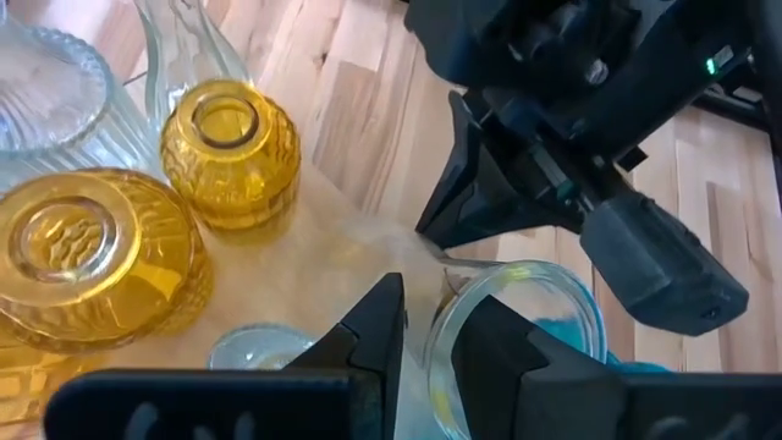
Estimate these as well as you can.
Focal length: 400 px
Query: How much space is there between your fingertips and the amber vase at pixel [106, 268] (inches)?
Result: 4.2
